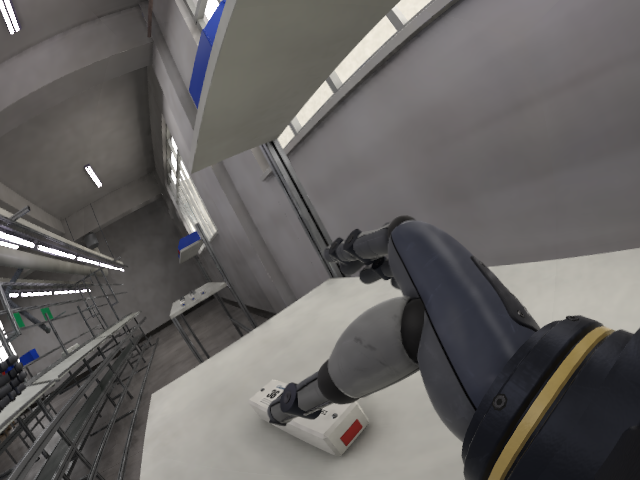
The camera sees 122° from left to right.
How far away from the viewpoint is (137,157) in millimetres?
6170

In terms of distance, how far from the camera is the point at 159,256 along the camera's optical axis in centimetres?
936.4

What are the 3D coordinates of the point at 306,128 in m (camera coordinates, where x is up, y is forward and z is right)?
(0.523, 1.345, -0.063)

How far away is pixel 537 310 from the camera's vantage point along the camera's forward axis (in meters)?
0.24

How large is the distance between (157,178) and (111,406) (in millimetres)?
6149

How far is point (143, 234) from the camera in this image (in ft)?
30.15

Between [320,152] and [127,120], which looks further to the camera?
[127,120]

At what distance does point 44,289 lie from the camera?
11.461 feet

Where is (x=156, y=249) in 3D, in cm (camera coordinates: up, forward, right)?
(-32.8, 934.5, -564.1)

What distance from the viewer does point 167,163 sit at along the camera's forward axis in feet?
18.84

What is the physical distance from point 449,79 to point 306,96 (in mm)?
475

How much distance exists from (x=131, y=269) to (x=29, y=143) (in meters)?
6.64

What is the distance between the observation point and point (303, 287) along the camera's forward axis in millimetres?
2450

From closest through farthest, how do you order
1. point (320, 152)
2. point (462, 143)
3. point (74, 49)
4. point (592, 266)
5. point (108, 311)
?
point (592, 266), point (462, 143), point (320, 152), point (74, 49), point (108, 311)

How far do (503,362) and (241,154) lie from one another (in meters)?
2.30

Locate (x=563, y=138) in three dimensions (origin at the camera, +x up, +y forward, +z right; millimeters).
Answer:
(257, 556, 616)

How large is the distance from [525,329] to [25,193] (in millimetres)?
7144

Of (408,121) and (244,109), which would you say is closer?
(244,109)

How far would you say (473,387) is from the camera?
6.3 centimetres

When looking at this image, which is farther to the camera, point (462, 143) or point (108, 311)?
point (108, 311)

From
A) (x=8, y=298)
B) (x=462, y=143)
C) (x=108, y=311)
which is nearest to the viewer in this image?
(x=462, y=143)

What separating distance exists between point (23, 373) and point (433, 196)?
4.024ft

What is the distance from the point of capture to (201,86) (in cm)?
38.8
